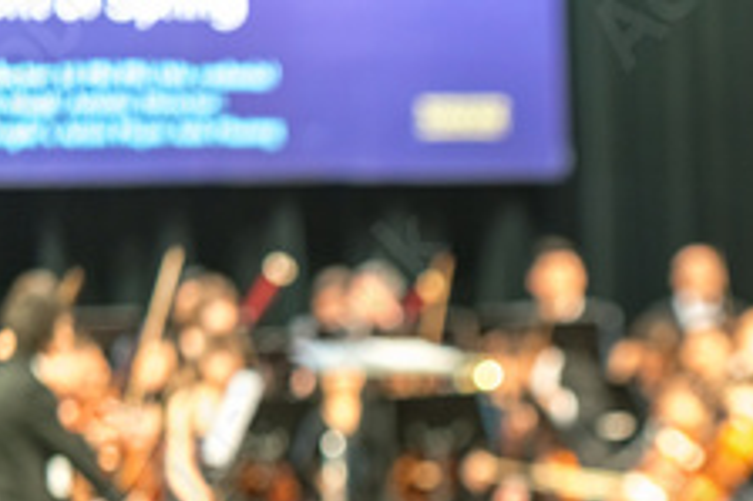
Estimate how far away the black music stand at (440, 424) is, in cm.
1290.0
